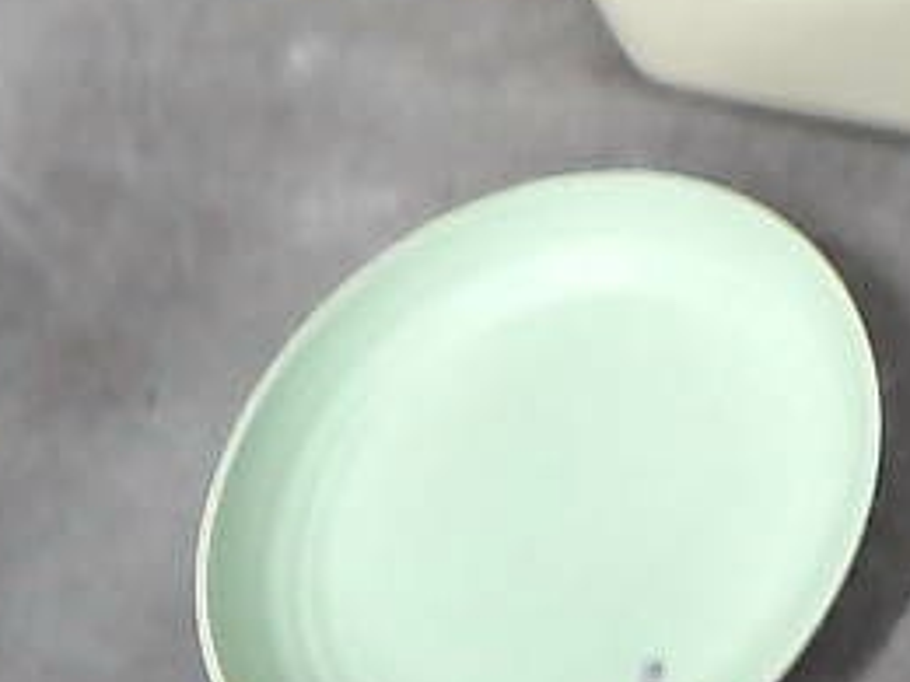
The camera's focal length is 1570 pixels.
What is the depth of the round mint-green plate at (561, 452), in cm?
42.3
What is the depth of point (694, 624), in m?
0.399
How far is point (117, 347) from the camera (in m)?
0.542
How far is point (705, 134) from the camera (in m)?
0.488
